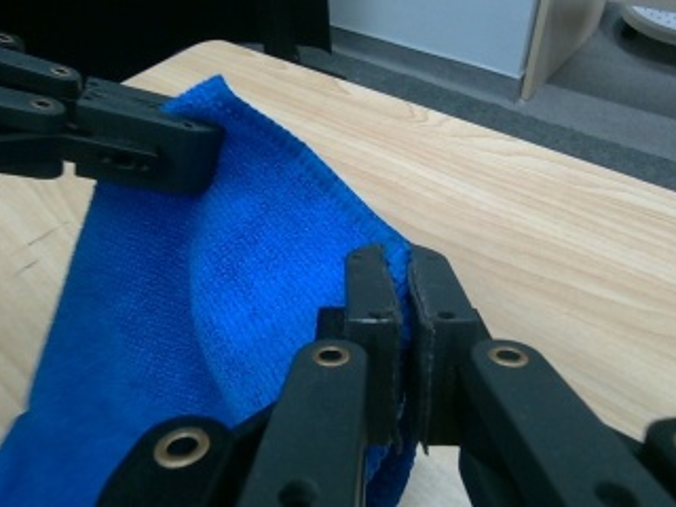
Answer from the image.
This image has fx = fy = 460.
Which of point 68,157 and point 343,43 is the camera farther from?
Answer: Point 343,43
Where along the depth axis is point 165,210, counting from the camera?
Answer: 6 in
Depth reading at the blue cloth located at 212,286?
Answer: 6 in
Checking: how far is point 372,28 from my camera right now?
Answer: 63 in
